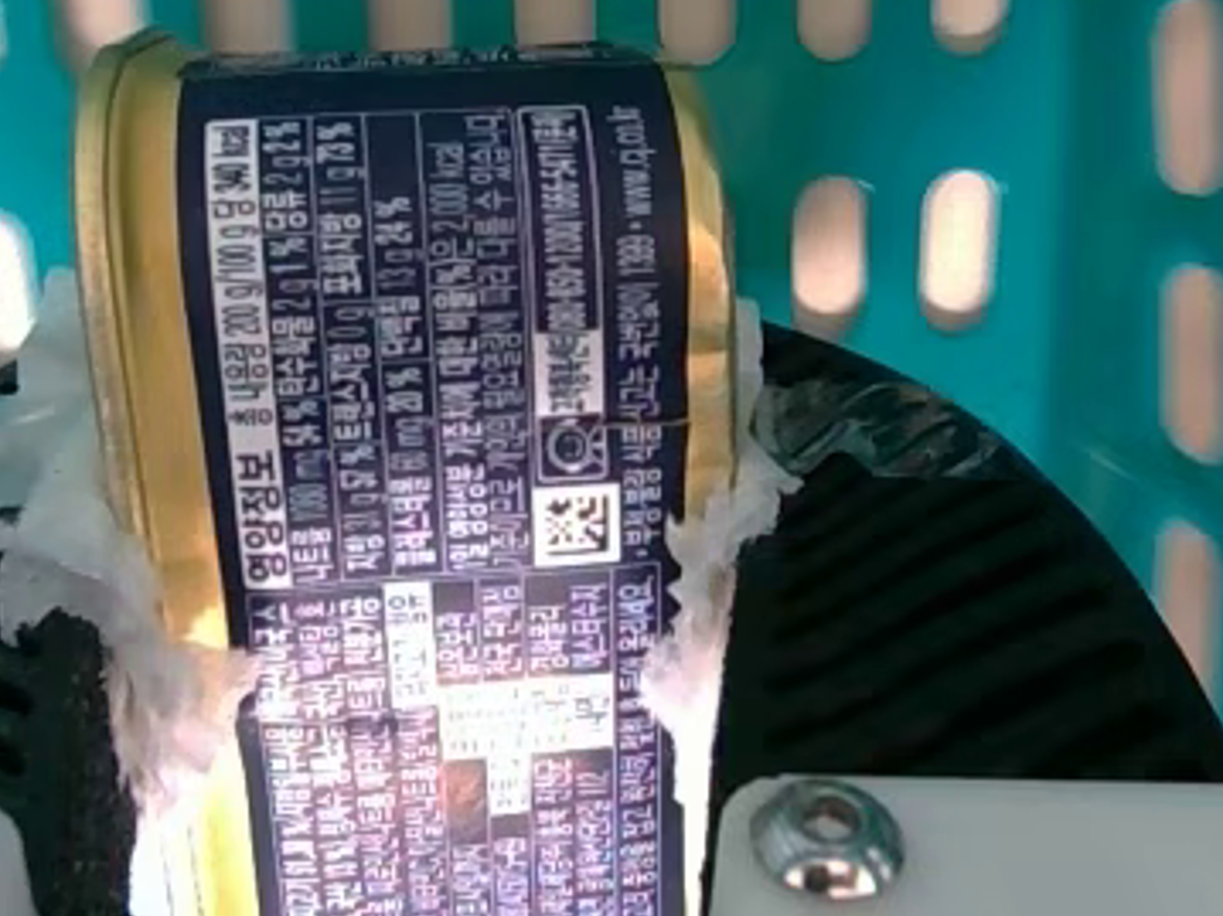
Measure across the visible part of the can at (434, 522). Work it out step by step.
Physical size ≈ 4.5 cm
Endpoints: (151, 555), (719, 489)
Apparent size = √((719 − 151)² + (555 − 489)²) = 572 px
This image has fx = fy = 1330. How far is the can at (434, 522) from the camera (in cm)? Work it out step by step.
Depth = focal length × physical size / apparent size = 1330 × 4.5 / 572 = 10.5 cm
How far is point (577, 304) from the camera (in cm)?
10.3
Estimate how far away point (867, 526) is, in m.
0.100
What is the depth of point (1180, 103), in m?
0.167
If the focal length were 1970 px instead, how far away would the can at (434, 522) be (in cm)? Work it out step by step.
Depth = focal length × physical size / apparent size = 1970 × 4.5 / 572 = 15.5 cm
